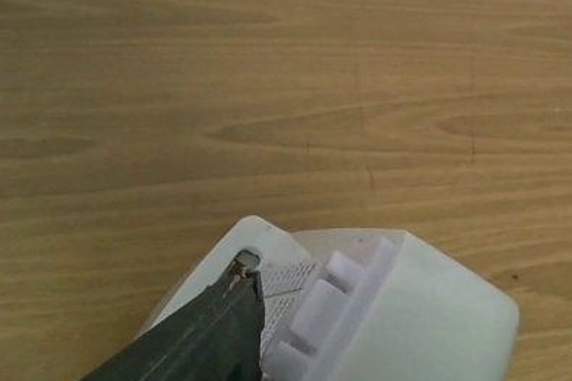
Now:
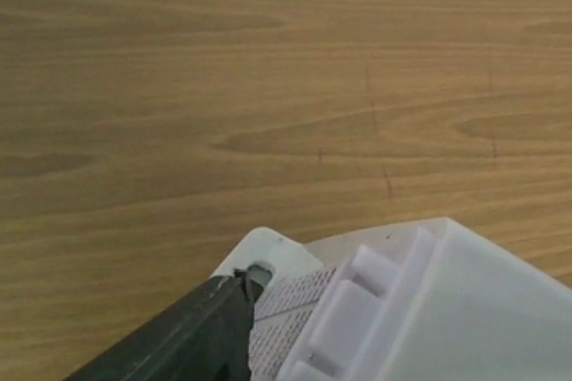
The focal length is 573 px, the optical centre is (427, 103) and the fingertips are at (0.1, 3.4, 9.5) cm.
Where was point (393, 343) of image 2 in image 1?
[356, 331]
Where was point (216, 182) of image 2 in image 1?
[209, 169]
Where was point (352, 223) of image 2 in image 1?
[336, 212]
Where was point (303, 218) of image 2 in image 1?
[290, 206]
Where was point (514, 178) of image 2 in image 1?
[490, 174]
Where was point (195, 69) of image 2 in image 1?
[192, 60]
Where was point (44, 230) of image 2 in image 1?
[47, 209]
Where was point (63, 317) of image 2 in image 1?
[64, 291]
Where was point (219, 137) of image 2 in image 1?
[212, 127]
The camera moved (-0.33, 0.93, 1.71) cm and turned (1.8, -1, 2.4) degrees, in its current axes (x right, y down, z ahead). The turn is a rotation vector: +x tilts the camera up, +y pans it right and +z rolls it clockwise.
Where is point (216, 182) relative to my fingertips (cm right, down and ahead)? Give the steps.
Same point in image 1: (209, 169)
Lens distortion: small
With the camera's turn undone = (209, 169) rotated by (-1.8, 1, -2.4) degrees = (223, 196)
Disparity in y = 196 - 182 = 14 px
Pixels from centre = 196 - 103 = 93 px
Depth = (focal length · move down - pixels from centre · move ahead) / disparity = (573 · 0.93 - 93 · 1.71) / 14 = (532.89 - 159.03) / 14 = 373.86 / 14 = 26.7 cm
Right of the camera = (x - centre x) · depth / focal length = (216 - 427) · 26.7 / 573 = -9.8 cm
Down from the camera = (y - centre y) · depth / focal length = (182 - 103) · 26.7 / 573 = 3.7 cm
Offset = (right, down, depth) - fingertips = (-9.8, 3.7, 26.7) - (0.1, 3.4, 9.5) = (-9.9, 0.3, 17.2) cm
Between the fingers? no
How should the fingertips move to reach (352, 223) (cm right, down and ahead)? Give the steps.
Same point in image 1: (336, 212)
Lens distortion: small
With the camera's turn undone = (336, 212) rotated by (-1.8, 1, -2.4) degrees = (351, 234)
Disparity in y = 234 - 223 = 11 px
Pixels from centre = 234 - 103 = 131 px
Depth = (focal length · move down - pixels from centre · move ahead) / disparity = (573 · 0.93 - 131 · 1.71) / 11 = (532.89 - 224.01) / 11 = 308.88 / 11 = 28.1 cm
Right of the camera = (x - centre x) · depth / focal length = (352 - 427) · 28.1 / 573 = -3.7 cm
Down from the camera = (y - centre y) · depth / focal length = (223 - 103) · 28.1 / 573 = 5.9 cm
Offset = (right, down, depth) - fingertips = (-3.7, 5.9, 28.1) - (0.1, 3.4, 9.5) = (-3.8, 2.5, 18.6) cm
Between the fingers? no
